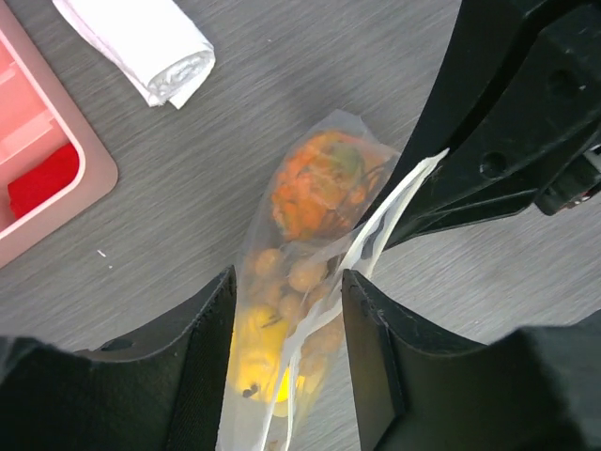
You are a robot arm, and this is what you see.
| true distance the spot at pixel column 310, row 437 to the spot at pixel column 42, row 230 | 35.5 cm. |
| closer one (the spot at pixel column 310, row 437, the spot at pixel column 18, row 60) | The spot at pixel column 18, row 60. |
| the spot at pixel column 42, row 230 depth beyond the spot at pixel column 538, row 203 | 21.1 cm. |
